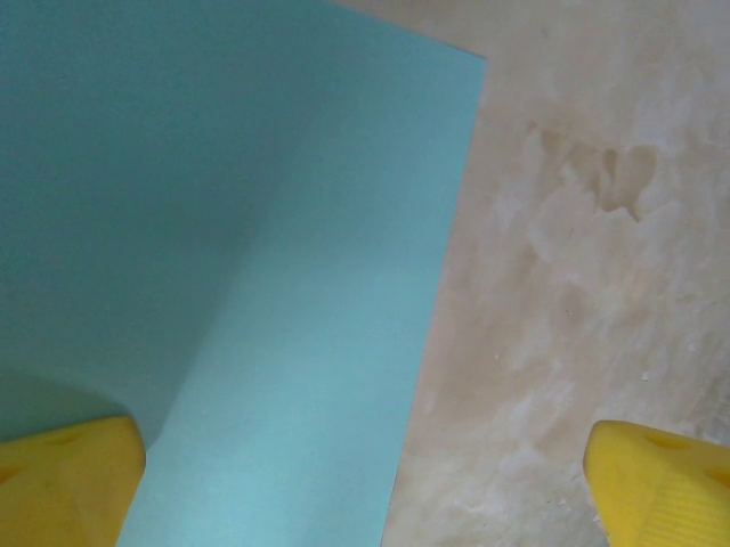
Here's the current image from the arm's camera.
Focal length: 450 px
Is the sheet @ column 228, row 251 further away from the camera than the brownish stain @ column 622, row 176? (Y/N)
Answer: N
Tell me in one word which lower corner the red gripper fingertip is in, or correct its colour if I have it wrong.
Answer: Yellow
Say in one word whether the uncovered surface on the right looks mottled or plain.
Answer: Mottled
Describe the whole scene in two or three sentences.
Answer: A flat teal sheet, partly in shadow, covers the left side of the view. To its right is a mottled beige and whitish surface with brownish marks. Yellow gripper fingertips show at the lower left and lower right edges.
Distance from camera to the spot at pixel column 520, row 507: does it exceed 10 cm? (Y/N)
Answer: Y
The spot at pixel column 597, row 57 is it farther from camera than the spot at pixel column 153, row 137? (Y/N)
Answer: Y
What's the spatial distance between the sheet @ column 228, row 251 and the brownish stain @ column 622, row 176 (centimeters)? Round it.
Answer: Just about 15 cm.
